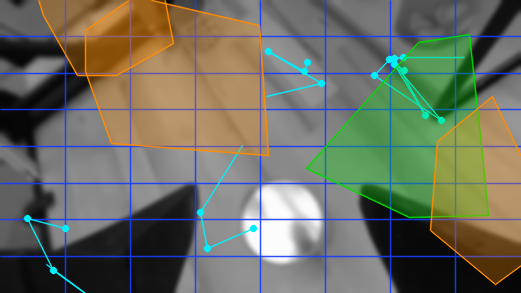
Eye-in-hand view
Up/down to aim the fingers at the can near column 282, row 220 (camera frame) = Down
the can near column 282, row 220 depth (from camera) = 20.7 centimeters
